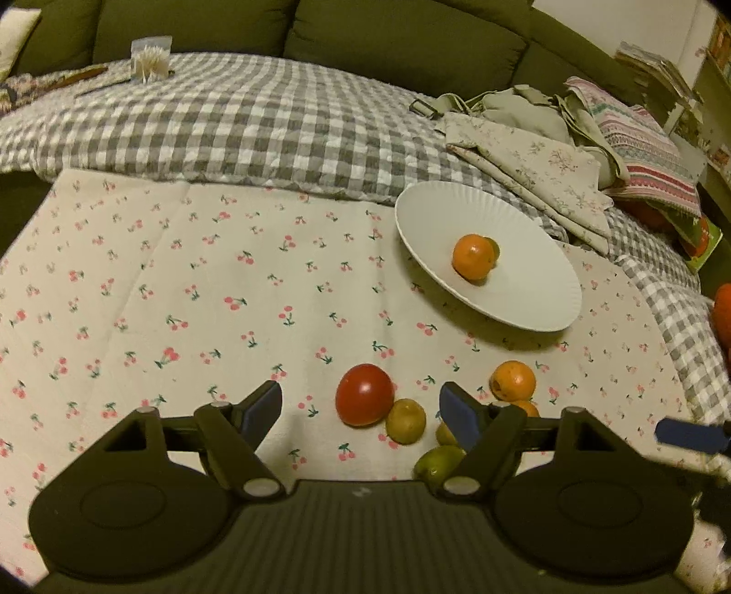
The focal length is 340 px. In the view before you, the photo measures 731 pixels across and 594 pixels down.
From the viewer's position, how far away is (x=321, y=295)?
0.264 m

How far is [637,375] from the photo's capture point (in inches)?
11.49

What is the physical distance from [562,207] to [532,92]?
408 millimetres

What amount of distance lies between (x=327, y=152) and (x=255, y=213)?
4.11 inches

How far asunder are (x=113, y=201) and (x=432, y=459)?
374 millimetres

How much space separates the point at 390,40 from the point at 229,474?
34.03 inches

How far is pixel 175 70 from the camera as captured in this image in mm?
456

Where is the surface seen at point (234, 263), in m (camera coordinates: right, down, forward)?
(-0.103, -0.036, 0.263)

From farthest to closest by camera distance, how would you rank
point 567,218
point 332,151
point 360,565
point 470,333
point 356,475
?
1. point 567,218
2. point 332,151
3. point 470,333
4. point 356,475
5. point 360,565

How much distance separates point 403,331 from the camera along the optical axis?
10.30 inches

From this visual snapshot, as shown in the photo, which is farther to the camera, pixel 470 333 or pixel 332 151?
pixel 332 151

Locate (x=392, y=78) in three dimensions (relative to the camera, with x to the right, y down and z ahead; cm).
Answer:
(7.4, -53.7, 66.8)

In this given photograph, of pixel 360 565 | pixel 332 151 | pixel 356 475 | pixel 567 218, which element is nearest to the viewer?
pixel 360 565

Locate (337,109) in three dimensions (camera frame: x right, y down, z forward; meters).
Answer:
(-0.030, -0.252, 0.382)

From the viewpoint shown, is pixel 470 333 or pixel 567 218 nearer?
pixel 470 333

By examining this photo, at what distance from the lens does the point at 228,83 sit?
0.386 metres

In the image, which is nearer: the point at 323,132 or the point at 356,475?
the point at 356,475

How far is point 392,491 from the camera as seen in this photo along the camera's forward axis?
6.0cm

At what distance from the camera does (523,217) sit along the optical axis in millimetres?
371

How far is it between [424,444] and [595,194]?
530mm

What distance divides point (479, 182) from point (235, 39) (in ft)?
2.224

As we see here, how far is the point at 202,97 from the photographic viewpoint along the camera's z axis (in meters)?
0.321

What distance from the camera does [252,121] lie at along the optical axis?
0.325 meters
